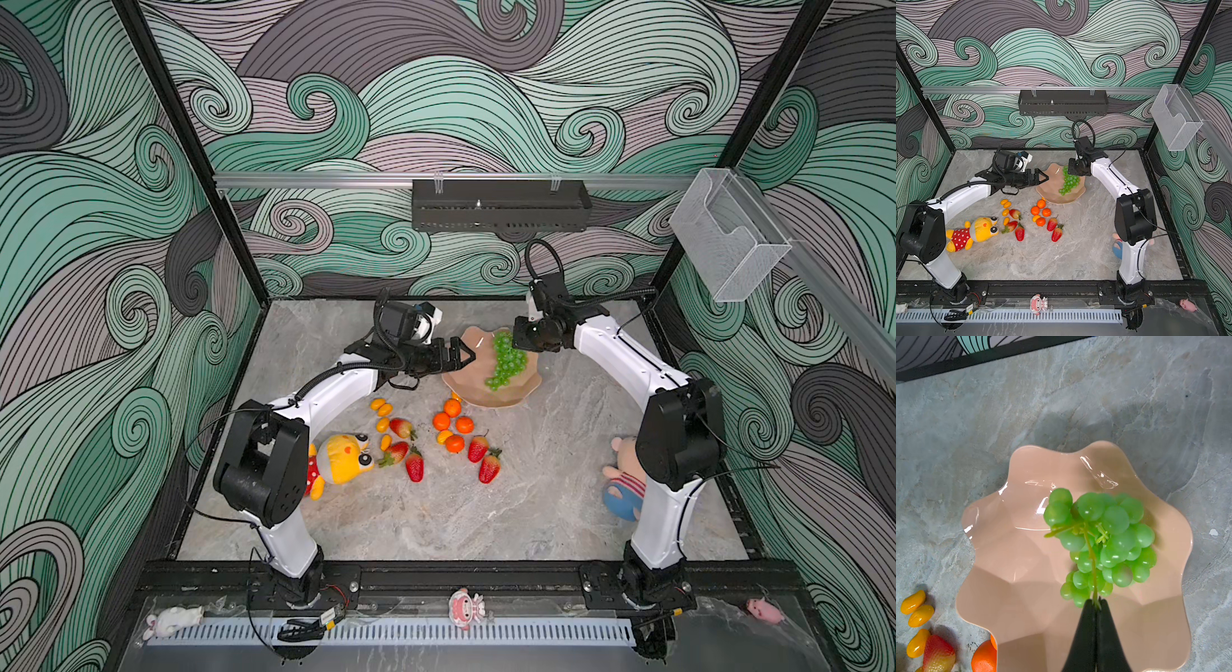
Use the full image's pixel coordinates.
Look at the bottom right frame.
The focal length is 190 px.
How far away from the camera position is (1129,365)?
0.236m

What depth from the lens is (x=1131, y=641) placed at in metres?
0.184

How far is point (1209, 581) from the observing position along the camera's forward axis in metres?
0.186

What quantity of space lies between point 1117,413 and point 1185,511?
0.145 metres

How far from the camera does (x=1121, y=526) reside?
138mm

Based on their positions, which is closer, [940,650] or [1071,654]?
[1071,654]

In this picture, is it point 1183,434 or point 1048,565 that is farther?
point 1048,565

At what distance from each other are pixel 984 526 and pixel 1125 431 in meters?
0.207

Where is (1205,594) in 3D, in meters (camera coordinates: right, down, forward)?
(0.157, 0.095, 0.187)

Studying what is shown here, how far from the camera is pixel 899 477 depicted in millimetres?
400

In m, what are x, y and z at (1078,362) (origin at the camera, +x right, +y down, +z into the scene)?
(0.022, -0.188, 0.266)

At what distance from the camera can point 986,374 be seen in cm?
33.3

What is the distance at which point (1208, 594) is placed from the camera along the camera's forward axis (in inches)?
7.32

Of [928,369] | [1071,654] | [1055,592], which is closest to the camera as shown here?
[1071,654]

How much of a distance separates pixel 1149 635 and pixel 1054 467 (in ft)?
0.617

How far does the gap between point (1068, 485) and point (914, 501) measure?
0.303 m

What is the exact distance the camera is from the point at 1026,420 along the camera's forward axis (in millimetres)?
296
